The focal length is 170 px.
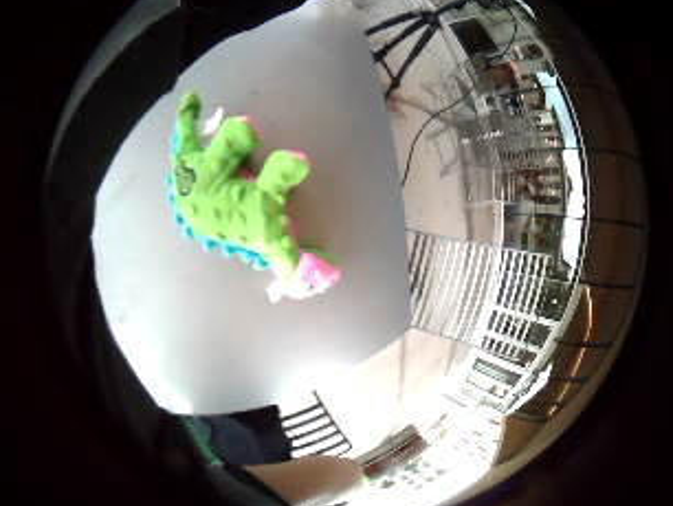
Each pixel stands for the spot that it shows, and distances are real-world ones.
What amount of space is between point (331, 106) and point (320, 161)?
4.65 inches

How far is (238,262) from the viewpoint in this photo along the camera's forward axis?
214mm

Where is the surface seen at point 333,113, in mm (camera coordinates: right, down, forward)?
(-7, -256, 243)

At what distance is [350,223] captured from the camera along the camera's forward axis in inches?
12.21

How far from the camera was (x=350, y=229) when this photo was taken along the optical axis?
0.31 metres

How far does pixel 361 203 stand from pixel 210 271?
0.930 feet

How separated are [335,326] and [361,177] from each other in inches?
12.16

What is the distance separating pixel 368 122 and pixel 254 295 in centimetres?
39.6

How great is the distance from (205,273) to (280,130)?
23.7 cm

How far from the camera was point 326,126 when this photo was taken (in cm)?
24.4

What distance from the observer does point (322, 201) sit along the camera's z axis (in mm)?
273

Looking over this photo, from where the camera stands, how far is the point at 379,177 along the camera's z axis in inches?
12.84

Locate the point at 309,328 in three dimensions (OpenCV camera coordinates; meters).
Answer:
(-0.053, 0.146, 0.301)

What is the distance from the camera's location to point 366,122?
0.926 feet

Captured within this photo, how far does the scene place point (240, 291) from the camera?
8.75 inches

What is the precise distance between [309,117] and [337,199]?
15.3 cm

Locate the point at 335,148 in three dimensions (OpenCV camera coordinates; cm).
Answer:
(-0.3, -18.6, 26.3)

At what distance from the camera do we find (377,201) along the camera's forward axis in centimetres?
33.5
